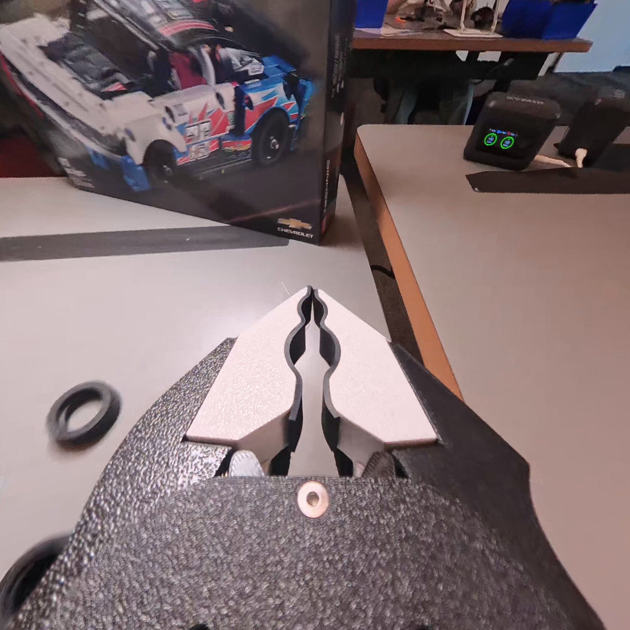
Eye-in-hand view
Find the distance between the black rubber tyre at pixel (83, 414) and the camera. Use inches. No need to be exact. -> It's about 8 in away.
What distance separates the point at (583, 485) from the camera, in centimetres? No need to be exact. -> Close to 13 cm.
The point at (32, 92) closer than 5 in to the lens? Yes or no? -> No
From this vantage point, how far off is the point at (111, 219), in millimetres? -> The depth is 353 mm.
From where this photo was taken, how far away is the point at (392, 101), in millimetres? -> That's 1484 mm.
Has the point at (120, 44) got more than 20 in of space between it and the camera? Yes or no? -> No
